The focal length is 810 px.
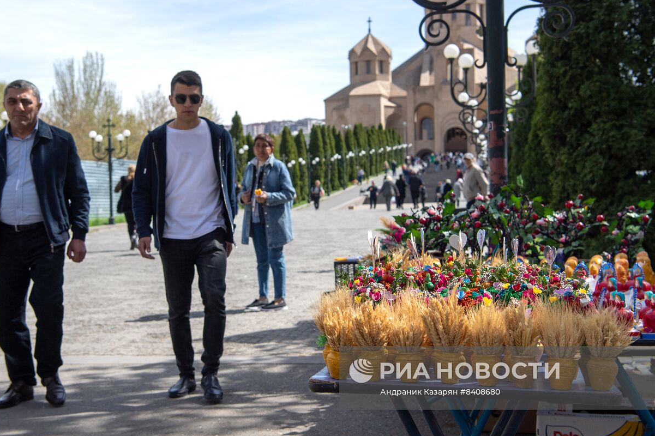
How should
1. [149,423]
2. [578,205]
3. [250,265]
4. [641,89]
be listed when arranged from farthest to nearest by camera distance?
[250,265]
[641,89]
[578,205]
[149,423]

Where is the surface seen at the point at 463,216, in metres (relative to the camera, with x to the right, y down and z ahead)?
(0.97, -0.01, 5.71)

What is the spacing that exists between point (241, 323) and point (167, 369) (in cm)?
191

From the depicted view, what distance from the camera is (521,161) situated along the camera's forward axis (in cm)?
1693

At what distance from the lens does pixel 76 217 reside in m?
5.03

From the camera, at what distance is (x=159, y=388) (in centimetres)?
514

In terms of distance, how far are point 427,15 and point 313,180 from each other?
160 feet

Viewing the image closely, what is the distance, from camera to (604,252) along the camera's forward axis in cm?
556

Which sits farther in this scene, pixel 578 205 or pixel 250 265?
pixel 250 265

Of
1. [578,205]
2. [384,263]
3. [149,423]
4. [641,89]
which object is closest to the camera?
[384,263]

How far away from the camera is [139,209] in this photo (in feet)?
16.2

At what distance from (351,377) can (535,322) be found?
65 cm

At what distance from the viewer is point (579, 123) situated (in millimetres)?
7519

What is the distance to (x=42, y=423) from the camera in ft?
14.5

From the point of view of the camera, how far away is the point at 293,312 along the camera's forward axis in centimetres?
816

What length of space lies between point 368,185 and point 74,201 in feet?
181

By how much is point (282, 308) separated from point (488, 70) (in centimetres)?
368

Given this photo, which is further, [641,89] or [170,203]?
[641,89]

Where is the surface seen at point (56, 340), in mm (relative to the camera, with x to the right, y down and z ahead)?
(-1631, 742, 4885)

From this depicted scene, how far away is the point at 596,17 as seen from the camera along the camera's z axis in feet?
23.7

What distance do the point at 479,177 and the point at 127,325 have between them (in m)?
7.59

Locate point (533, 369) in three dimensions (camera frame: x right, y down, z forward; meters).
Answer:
(0.67, 0.49, 2.62)

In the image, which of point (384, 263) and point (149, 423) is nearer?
point (384, 263)
